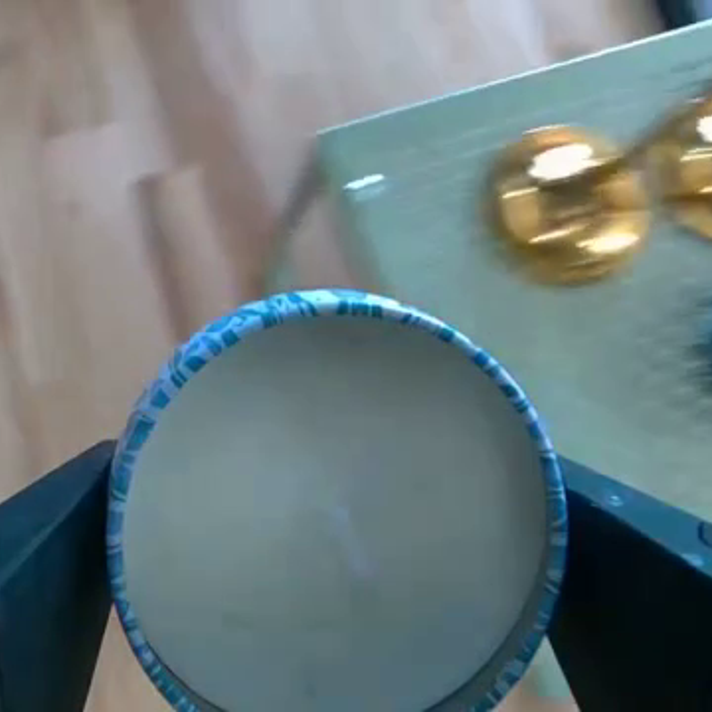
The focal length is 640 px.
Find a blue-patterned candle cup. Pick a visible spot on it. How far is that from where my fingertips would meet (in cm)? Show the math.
Where the fingertips would meet: at (329, 467), depth ≈ 10.9 cm
Blue-patterned candle cup: at (339, 525), depth ≈ 8.2 cm
Forward = object depth − fingertip depth = 8.2 − 10.9 = -2.7 cm
Right of the fingertips ≈ -0.1 cm
Down from the fingertips ≈ 0.3 cm
Distance = √(forward² + right² + down²) = √((-2.7)² + (-0.1)² + 0.3²) = 2.7 cm
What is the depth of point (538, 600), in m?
0.079
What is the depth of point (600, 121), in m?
0.272
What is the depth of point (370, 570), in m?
0.082
